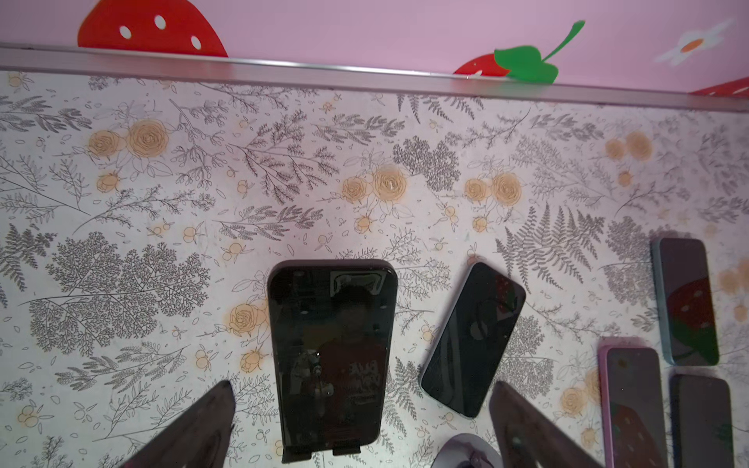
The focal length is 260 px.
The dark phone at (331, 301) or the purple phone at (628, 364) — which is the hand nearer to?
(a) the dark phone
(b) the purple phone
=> (a)
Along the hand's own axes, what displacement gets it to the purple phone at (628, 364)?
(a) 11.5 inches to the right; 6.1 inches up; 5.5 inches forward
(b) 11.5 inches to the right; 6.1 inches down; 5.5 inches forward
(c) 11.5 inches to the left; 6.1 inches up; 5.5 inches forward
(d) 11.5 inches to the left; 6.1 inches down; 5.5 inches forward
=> (b)
